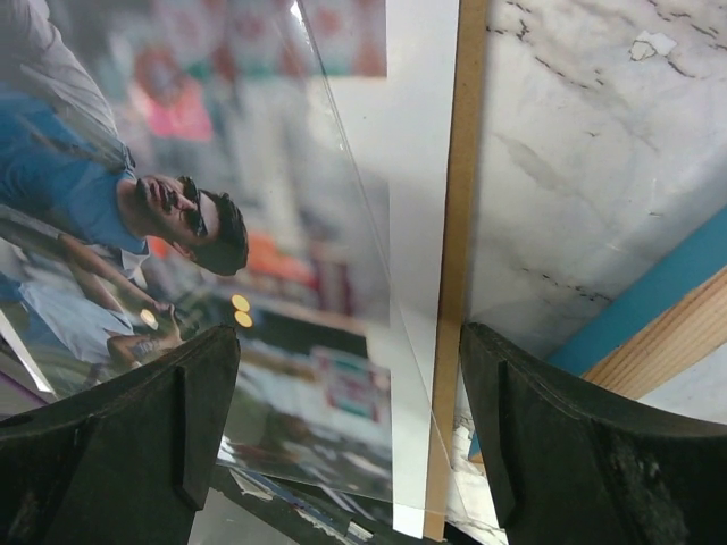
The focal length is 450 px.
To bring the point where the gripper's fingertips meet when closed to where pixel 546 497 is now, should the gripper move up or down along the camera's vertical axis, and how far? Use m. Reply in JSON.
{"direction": "down", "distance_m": 0.020}

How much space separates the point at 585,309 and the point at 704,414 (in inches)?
1.99

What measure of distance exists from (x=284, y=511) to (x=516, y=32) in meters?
0.314

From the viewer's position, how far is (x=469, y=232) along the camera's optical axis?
12.7 centimetres

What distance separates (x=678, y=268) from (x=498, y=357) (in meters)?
0.048

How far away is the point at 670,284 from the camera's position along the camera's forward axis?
0.345ft

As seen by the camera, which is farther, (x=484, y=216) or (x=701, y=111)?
(x=484, y=216)

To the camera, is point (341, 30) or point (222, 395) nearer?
point (341, 30)

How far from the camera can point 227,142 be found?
0.138 m

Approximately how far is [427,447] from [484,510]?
0.053 m

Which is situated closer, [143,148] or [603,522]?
[603,522]

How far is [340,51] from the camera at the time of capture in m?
0.109

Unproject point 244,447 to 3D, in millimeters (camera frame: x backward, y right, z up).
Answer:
(-258, -71, -101)

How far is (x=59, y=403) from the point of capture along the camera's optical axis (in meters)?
0.084

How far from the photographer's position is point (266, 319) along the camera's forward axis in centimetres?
18.1

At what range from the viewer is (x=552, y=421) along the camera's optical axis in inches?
3.01

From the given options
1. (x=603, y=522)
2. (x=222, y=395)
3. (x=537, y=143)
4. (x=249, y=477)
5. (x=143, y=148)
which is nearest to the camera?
(x=603, y=522)

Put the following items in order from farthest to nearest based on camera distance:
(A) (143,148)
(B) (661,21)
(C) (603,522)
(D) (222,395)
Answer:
(A) (143,148) → (D) (222,395) → (B) (661,21) → (C) (603,522)

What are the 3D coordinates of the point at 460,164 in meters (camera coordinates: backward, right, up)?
(-0.114, 0.024, 0.028)

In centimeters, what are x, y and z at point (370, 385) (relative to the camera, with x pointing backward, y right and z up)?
(-17.9, 0.2, -4.4)

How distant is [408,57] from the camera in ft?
0.339

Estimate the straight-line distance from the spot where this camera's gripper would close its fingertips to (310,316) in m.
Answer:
0.026

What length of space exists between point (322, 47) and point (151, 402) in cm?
9.0

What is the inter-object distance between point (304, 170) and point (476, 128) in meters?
0.051

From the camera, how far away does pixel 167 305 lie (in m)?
0.205

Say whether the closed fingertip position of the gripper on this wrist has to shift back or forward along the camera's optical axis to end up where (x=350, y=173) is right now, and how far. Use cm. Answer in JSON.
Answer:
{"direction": "back", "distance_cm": 2.2}

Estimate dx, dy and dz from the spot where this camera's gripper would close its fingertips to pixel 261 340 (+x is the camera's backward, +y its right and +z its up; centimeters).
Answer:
(-4.2, -3.9, -0.8)
